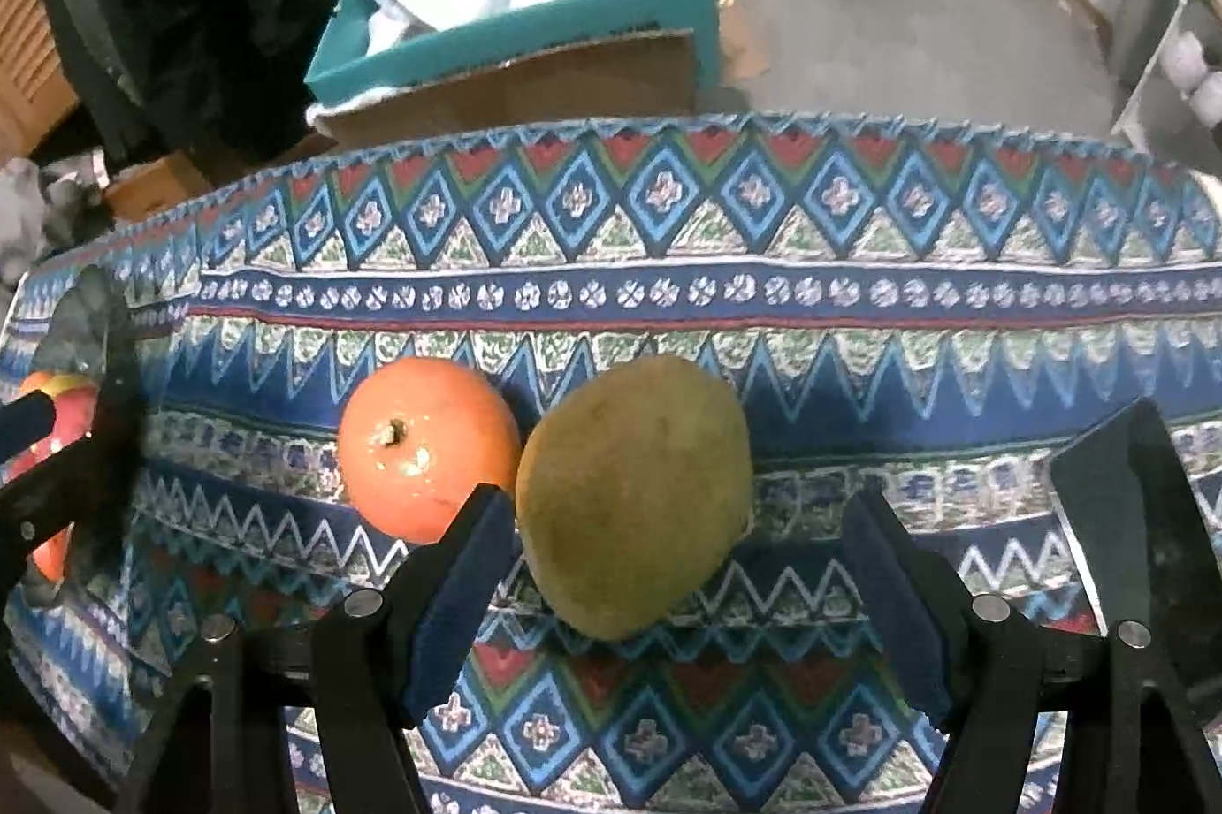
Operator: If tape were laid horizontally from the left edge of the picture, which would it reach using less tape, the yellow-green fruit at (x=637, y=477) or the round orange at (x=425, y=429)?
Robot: the round orange
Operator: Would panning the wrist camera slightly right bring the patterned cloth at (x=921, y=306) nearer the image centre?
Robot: yes
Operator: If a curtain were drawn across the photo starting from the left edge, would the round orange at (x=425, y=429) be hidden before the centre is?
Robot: yes
